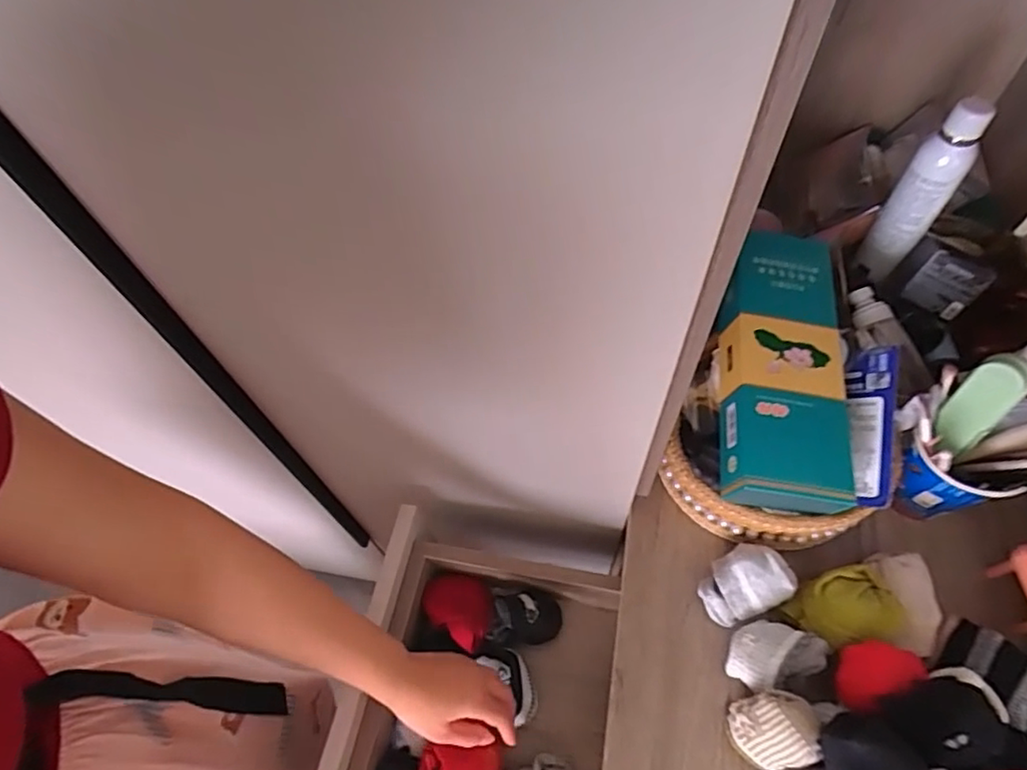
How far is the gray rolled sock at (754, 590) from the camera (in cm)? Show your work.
Endpoints: (703, 608), (784, 560)
Physical size ≈ 8.8 cm
Size in the image = √((784 - 703)² + (608 - 560)²) = 94 px
Focal length ≈ 590 px
Depth = focal length × physical size / size in the image = 590 × 8.8 / 94 = 55.2 cm
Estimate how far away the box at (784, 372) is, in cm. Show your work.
Endpoints: (768, 232), (789, 512)
Physical size ≈ 27.1 cm
Size in the image = √((789 - 768)² + (512 - 232)²) = 281 px
Depth = focal length × physical size / size in the image = 590 × 27.1 / 281 = 56.9 cm
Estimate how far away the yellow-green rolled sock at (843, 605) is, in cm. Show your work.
Endpoints: (779, 609), (904, 609)
Physical size ≈ 11.1 cm
Size in the image = 904 - 779 = 125 px
Depth = focal length × physical size / size in the image = 590 × 11.1 / 125 = 52.4 cm
